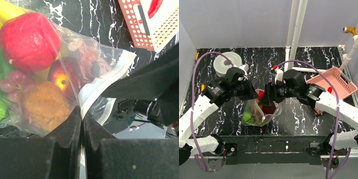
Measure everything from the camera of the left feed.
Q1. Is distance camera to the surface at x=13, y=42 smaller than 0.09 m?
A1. no

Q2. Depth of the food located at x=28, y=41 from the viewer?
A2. 0.179 m

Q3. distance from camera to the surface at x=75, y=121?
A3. 0.105 m

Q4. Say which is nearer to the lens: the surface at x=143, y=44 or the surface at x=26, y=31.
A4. the surface at x=26, y=31

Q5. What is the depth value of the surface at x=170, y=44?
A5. 0.633 m

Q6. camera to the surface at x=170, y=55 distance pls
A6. 0.158 m

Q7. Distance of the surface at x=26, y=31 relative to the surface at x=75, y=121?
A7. 0.127 m

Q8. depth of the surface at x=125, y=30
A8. 0.474 m

